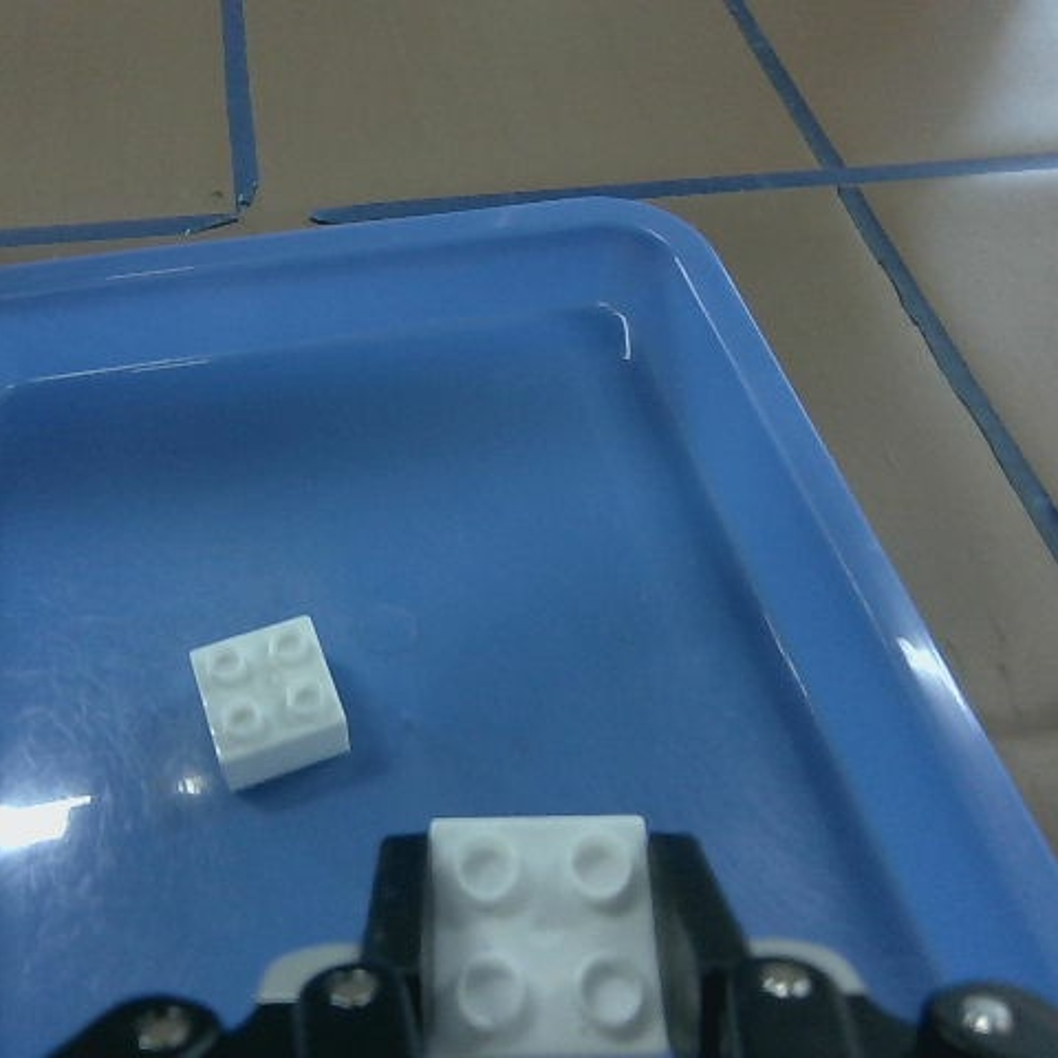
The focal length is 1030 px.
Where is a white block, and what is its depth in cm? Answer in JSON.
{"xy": [270, 695], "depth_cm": 25.5}
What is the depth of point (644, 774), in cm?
26.6
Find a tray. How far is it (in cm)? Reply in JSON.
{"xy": [505, 441], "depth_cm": 33.0}
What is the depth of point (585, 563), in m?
0.304
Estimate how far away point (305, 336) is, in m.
0.350
